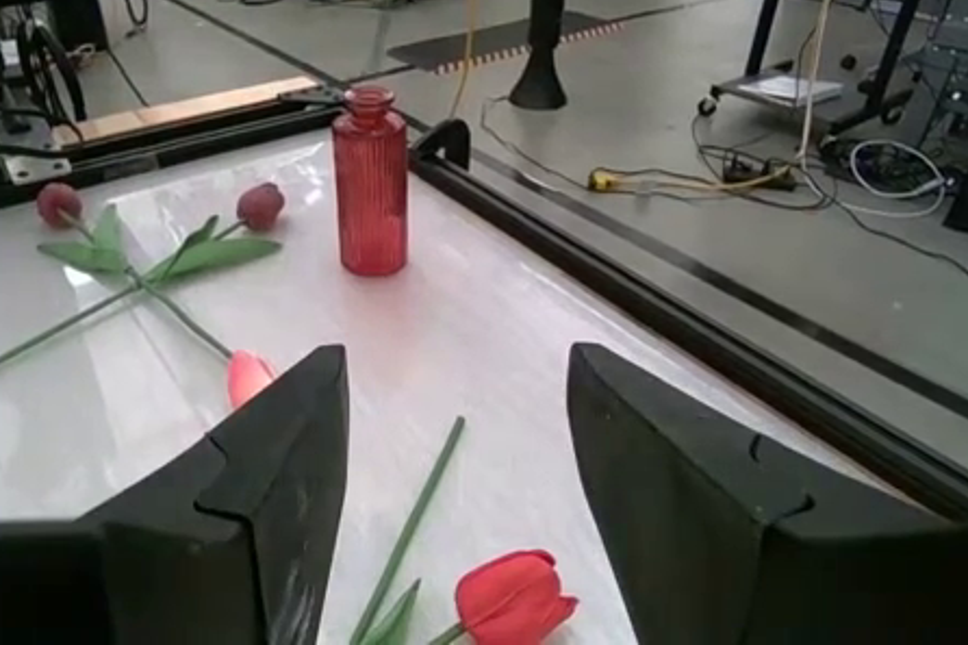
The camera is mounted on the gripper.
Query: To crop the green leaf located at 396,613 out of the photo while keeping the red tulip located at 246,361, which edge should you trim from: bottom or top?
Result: Bottom.
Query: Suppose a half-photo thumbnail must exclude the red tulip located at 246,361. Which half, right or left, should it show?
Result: Right.
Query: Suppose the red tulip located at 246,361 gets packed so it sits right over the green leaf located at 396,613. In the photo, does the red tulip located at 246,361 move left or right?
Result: Right.
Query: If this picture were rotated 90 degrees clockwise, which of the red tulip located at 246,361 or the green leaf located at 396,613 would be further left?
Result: The green leaf.
